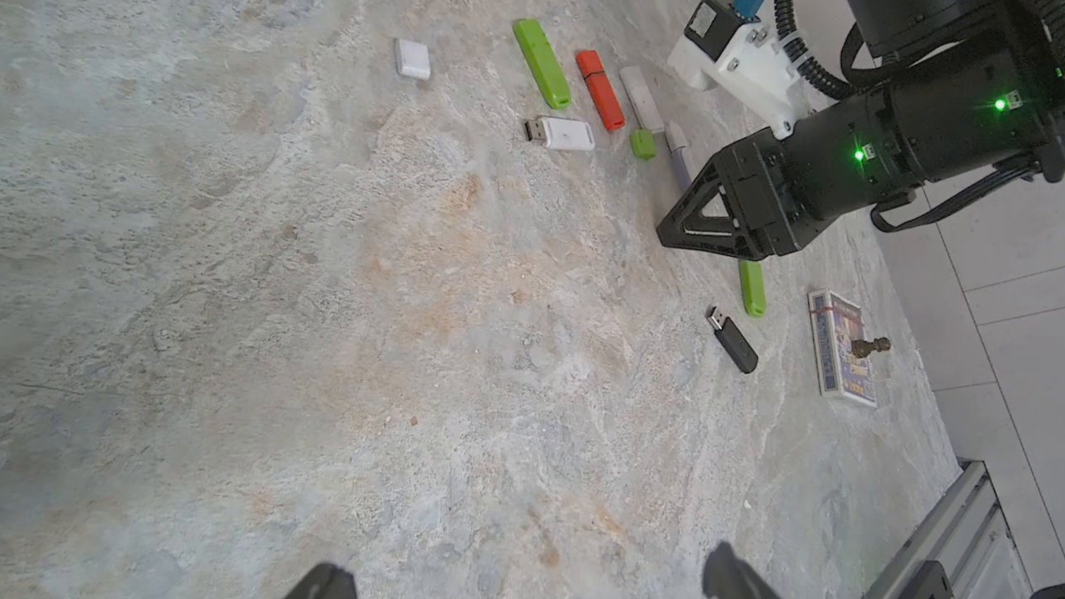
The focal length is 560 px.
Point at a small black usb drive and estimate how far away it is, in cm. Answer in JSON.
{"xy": [734, 343], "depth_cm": 40.2}
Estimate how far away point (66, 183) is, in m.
0.194
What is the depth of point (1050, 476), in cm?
60.2
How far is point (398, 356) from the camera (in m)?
0.251
